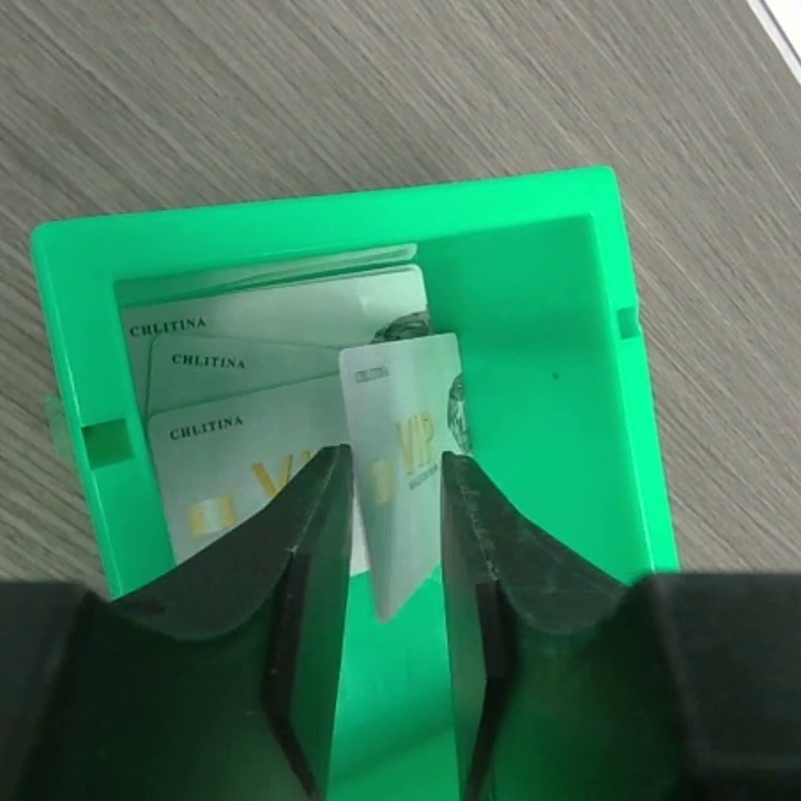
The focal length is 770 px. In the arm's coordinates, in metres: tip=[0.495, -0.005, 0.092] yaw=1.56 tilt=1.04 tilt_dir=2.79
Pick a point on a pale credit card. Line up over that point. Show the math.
Pale credit card: at (404, 375)
Going straight down, the gripper lands at: (352, 469)
Error right in the image: about 0.020 m
Error up in the image: about 0.022 m
Image right, in the arm's axes = (cos(yaw), sin(yaw)) = (cos(1.56), sin(1.56)) = (0.011, 1.000)
Image up, in the arm's axes = (-sin(yaw), cos(yaw)) = (-1.000, 0.011)
Move = error right * image right + error up * image up = 0.020 * (0.011, 1.000) + 0.022 * (-1.000, 0.011) = (-0.022, 0.020) m
New position = tip + move = (0.495, -0.005) + (-0.022, 0.020) = (0.473, 0.015) m
Length of the move = sqrt((-0.022)^2 + 0.020^2) = 0.030 m
Already lined up (within 0.02 m)? 0.030 >= 0.02, so no
